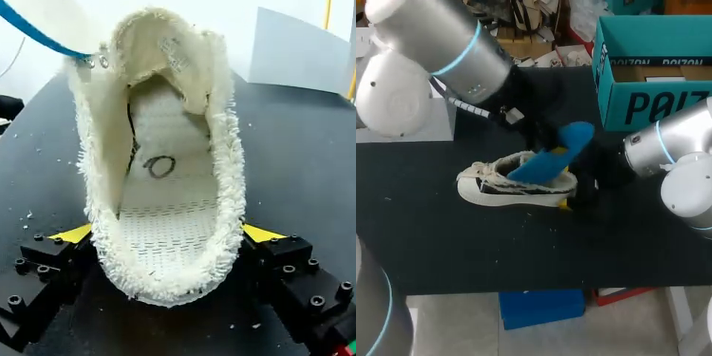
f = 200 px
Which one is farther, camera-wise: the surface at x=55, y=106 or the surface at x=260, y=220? It would be the surface at x=55, y=106.
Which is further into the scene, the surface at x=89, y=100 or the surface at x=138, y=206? The surface at x=138, y=206 is farther.
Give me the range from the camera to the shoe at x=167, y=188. About 13.1 cm.
